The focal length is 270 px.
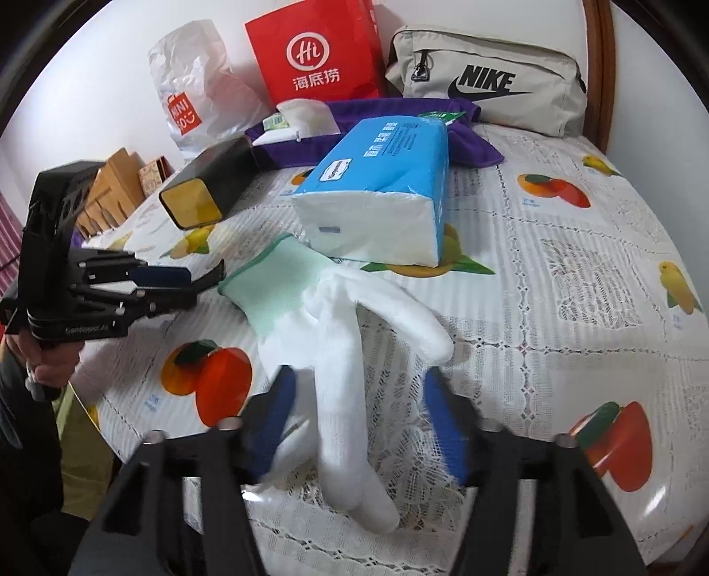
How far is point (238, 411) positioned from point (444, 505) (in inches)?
4.60

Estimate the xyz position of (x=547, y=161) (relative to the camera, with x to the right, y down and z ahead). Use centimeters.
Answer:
(23.3, -17.4, 24.7)

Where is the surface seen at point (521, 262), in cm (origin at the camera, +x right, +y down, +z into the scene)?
(11.0, -2.7, 16.2)

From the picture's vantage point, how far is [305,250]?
0.19 m

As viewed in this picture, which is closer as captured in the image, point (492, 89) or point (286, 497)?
point (286, 497)

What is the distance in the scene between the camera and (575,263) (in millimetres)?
152

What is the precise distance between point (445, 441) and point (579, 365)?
0.10m

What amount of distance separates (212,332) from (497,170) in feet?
0.99

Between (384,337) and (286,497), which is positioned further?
(384,337)

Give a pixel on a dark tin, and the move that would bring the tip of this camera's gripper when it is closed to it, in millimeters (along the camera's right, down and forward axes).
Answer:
[208,186], offset (-159, -156, 105)

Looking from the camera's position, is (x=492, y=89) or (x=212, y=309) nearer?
(x=212, y=309)

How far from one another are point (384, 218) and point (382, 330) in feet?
0.21

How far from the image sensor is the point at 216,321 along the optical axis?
177 millimetres

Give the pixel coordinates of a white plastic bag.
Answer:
(194,84)

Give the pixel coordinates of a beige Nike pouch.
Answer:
(488, 80)

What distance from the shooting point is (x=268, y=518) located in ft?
0.31

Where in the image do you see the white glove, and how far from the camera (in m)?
[345, 355], 0.111 m

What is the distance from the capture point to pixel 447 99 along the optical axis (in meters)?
0.34

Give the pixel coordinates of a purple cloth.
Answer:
[465, 133]

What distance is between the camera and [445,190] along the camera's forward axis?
197 mm

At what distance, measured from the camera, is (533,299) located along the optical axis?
142 mm

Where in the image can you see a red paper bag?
(314,53)

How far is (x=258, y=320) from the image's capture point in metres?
0.16
